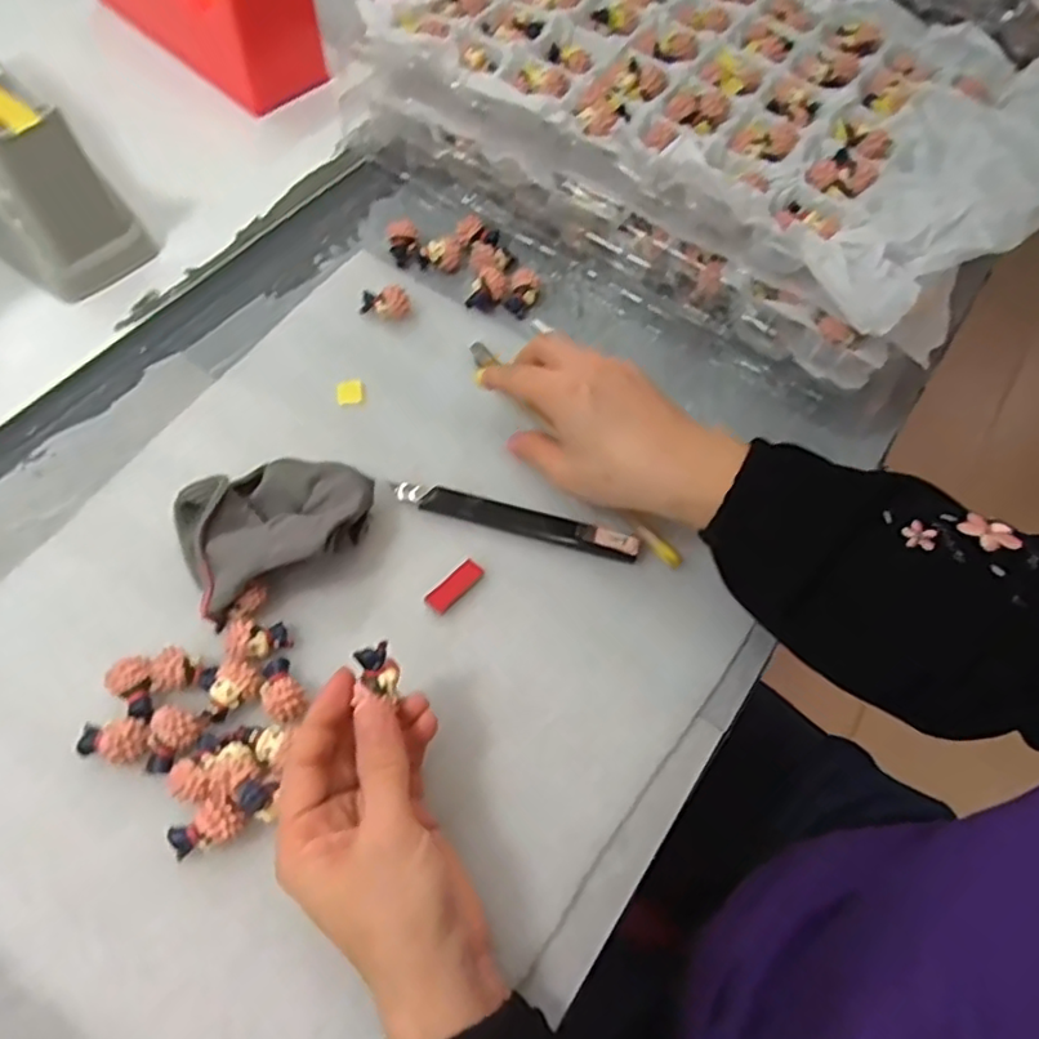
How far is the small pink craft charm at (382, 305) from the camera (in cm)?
46.0
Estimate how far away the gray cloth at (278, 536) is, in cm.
37.4
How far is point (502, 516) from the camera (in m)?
0.393
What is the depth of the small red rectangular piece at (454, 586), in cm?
38.2
